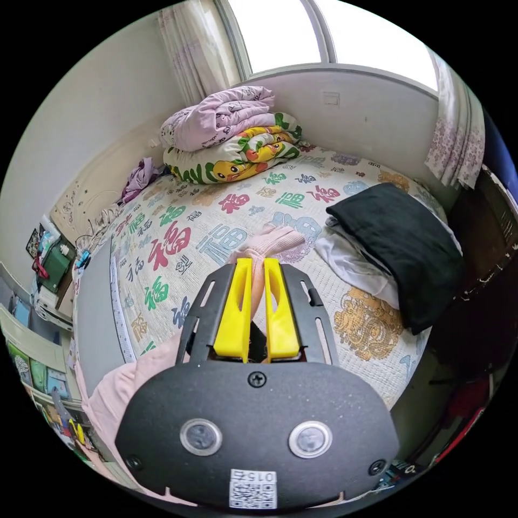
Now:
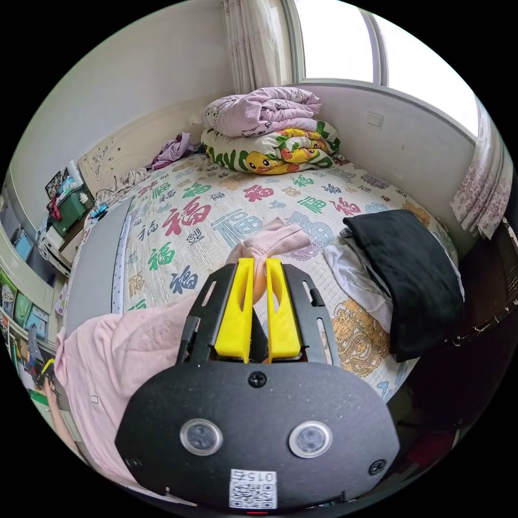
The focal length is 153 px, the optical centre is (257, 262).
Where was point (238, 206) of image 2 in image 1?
[218, 222]
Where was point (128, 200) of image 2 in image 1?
[108, 241]
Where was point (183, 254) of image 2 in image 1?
[177, 286]
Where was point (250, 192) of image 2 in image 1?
[226, 203]
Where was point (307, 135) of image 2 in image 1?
[268, 131]
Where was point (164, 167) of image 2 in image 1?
[134, 197]
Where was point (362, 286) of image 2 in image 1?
[362, 271]
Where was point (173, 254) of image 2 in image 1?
[167, 289]
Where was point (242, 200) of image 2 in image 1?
[220, 214]
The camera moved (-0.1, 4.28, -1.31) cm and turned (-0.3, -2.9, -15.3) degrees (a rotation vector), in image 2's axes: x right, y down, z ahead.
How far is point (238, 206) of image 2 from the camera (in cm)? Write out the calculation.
In image 1: (218, 222)
Lens distortion: small
With the camera's turn undone = (218, 222) rotated by (0.3, 2.9, 15.3) degrees = (238, 214)
Shift in y = 214 − 206 = 8 px, too small to triangulate
Depth ≈ 77.9 cm
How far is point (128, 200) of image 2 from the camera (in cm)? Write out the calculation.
In image 1: (108, 241)
Lens distortion: too large to triangulate
Depth ≈ 118.6 cm
